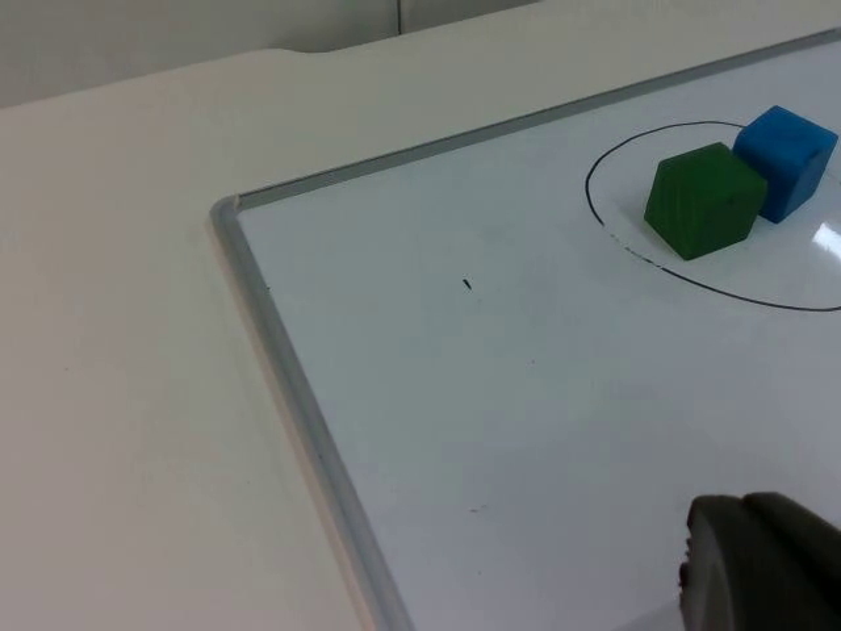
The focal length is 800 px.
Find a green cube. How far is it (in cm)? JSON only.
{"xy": [707, 196], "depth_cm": 50.1}
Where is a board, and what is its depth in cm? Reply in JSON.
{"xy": [521, 387], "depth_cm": 46.9}
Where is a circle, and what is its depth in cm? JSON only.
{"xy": [786, 266], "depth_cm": 53.4}
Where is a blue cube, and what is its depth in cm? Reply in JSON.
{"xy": [783, 145], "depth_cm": 53.1}
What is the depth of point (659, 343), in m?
0.49
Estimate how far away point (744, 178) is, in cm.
51.1
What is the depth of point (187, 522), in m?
0.41
